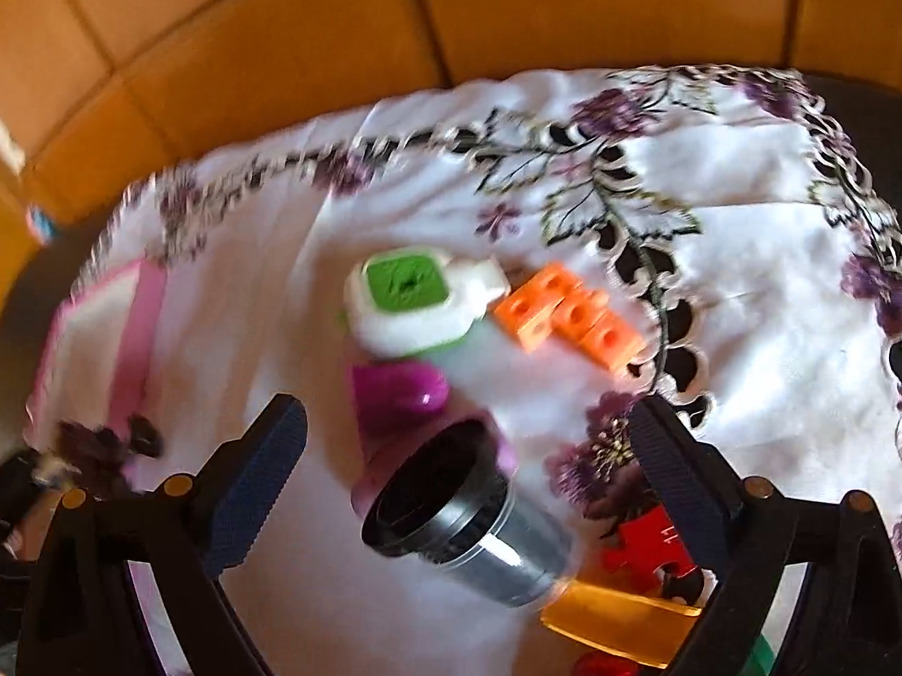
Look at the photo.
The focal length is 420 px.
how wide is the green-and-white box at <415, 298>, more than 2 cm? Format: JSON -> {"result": true}
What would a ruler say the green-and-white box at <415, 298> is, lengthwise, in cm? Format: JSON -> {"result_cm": 7.9}
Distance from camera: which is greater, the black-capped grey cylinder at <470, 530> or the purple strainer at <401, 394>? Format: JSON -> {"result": "purple strainer"}
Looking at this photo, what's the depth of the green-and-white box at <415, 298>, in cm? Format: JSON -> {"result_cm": 18.7}
